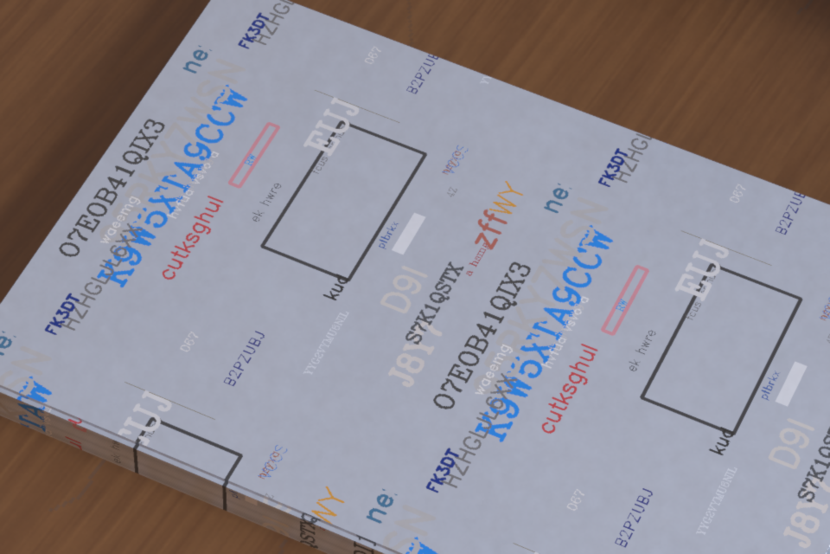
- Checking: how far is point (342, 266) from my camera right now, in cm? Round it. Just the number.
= 67
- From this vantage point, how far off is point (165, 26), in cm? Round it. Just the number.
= 72
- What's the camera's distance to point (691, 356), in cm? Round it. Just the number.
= 65
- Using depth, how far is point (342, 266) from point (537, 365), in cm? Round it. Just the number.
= 5
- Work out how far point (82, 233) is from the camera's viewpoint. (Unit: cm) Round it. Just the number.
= 67
